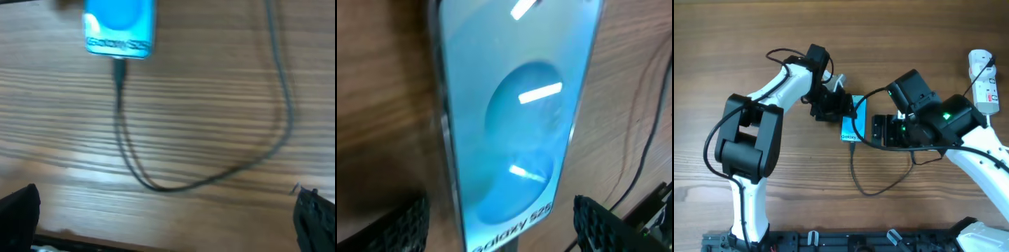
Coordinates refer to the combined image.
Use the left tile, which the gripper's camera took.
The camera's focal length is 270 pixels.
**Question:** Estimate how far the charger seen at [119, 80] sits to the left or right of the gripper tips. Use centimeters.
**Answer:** Left by 5 cm.

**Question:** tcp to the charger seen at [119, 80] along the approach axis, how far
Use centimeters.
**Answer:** 20 cm.

